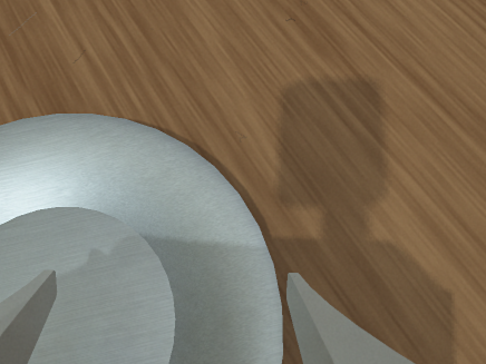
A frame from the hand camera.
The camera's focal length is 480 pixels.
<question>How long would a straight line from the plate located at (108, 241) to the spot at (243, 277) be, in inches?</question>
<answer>Roughly 1.9 inches.</answer>
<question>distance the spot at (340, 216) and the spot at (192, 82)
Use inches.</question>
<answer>Roughly 3.1 inches.</answer>
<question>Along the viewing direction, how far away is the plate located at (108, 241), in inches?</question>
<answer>Roughly 6.2 inches.</answer>
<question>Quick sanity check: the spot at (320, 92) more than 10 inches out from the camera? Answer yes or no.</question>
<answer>No.</answer>
